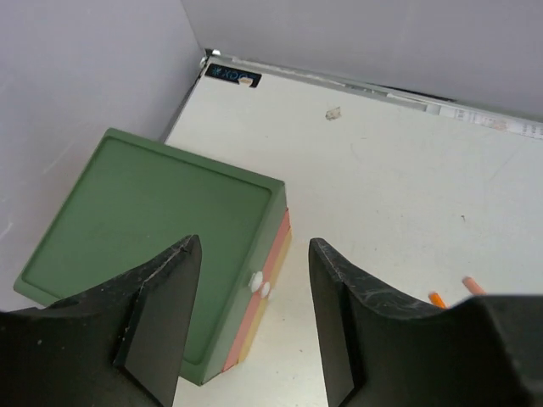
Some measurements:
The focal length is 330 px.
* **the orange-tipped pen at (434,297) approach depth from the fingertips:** 11.4 cm
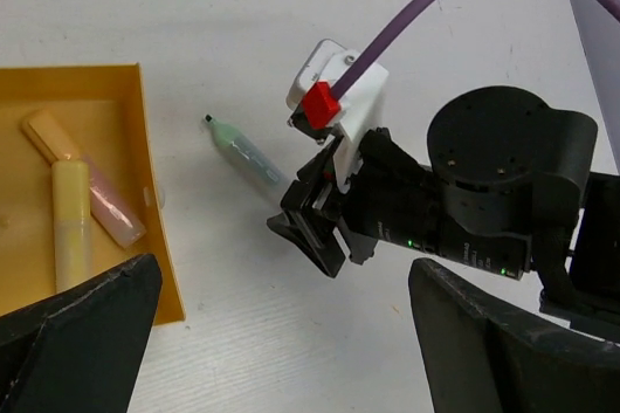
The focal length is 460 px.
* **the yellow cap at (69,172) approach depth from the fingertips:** 14.2 cm
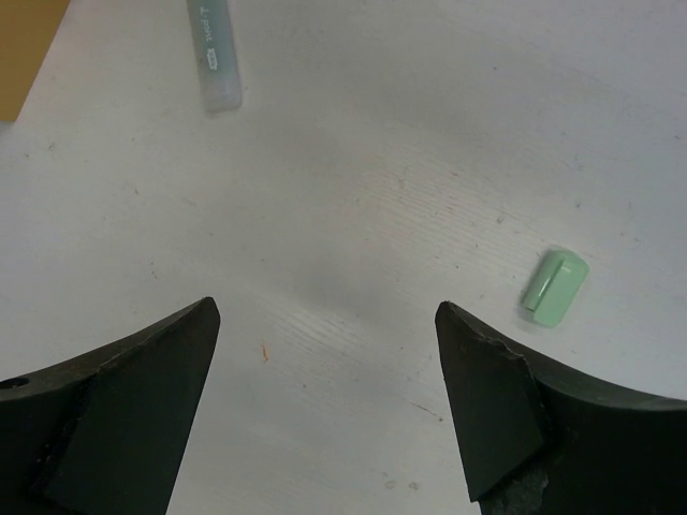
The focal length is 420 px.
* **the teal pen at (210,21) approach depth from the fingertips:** 20.7 cm
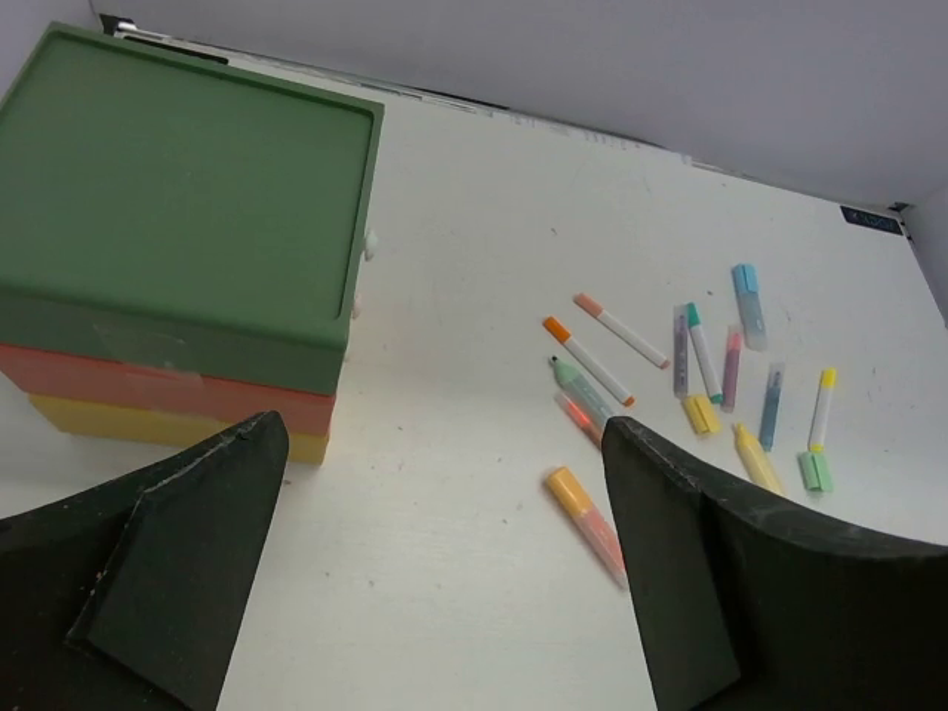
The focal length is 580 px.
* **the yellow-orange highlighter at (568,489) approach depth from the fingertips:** 15.8 cm
